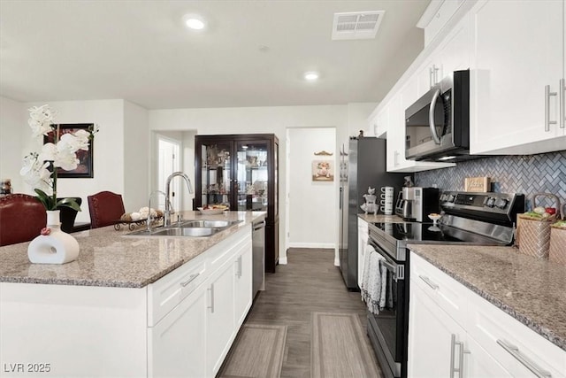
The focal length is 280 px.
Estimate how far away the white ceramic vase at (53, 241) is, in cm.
110.2
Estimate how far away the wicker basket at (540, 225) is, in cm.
124.6
